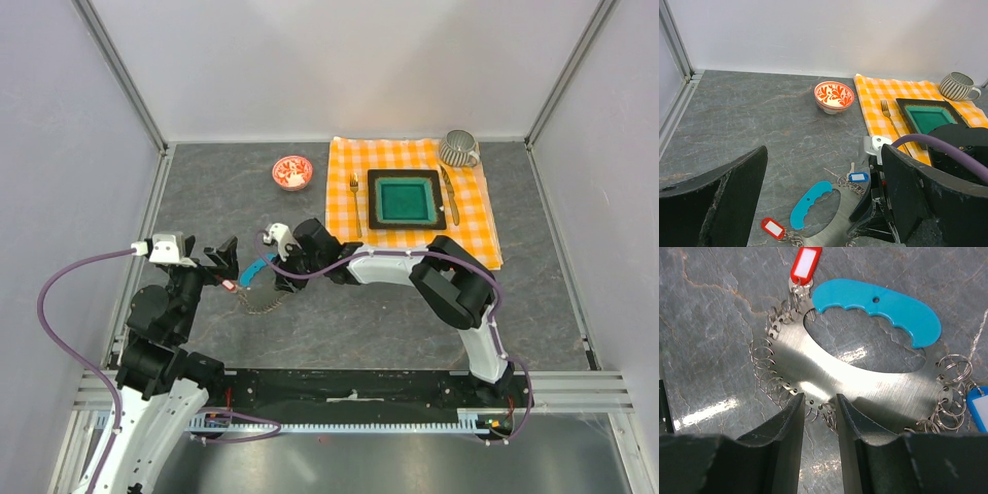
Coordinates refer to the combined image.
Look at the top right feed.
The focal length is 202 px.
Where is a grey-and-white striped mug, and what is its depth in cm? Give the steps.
Location: (957, 85)
Edges: (942, 79), (977, 97)
Size in pixels = √((977 - 942)² + (97 - 79)²) = 39 px
Physical size ≈ 13.2 cm
Depth = focal length × physical size / size in pixels = 202 × 13.2 / 39 = 68.4 cm
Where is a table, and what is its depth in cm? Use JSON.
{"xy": [762, 118], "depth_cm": 54.3}
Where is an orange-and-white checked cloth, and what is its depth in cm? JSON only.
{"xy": [872, 110], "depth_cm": 61.7}
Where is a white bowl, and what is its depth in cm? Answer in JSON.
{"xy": [834, 96], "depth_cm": 61.4}
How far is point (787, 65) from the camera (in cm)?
69.9
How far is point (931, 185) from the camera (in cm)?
8.1
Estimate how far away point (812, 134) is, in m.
0.531
